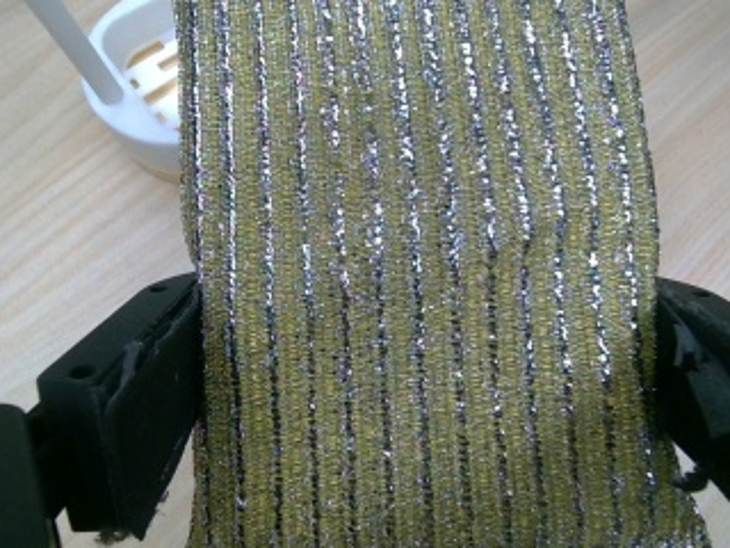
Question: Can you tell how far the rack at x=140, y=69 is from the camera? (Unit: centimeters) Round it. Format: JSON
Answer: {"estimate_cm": 17}

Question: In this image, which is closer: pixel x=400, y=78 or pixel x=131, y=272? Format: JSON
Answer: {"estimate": "pixel x=400, y=78"}

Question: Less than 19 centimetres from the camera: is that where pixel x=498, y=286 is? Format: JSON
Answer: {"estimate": true}

